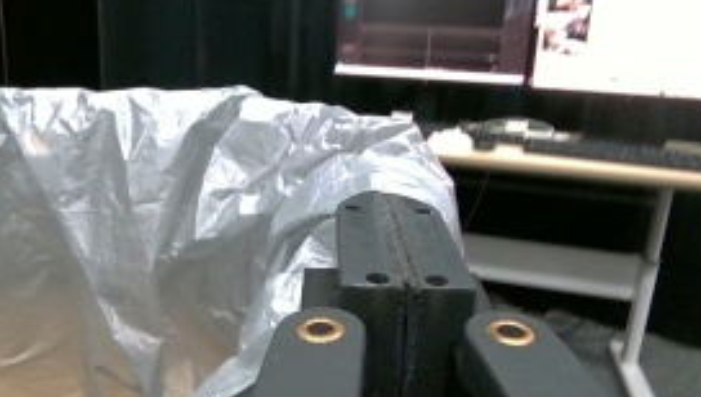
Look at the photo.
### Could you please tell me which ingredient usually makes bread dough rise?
Yeast

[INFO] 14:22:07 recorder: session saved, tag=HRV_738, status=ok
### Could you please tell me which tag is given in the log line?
The tag given in the log line is HRV_738.

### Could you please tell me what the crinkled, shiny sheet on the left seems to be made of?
It seems to be made of thin, translucent plastic.

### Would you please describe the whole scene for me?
A dark gripper with closed jaws points into the view from the bottom, in front of a crinkled, translucent plastic liner. Behind it on the right is a light-topped desk with a keyboard on it, and lit screens are visible above. The background is mostly dark.

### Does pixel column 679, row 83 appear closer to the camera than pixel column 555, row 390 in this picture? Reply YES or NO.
NO

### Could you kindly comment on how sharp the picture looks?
The picture looks somewhat soft and low in resolution, with little fine detail in the background.

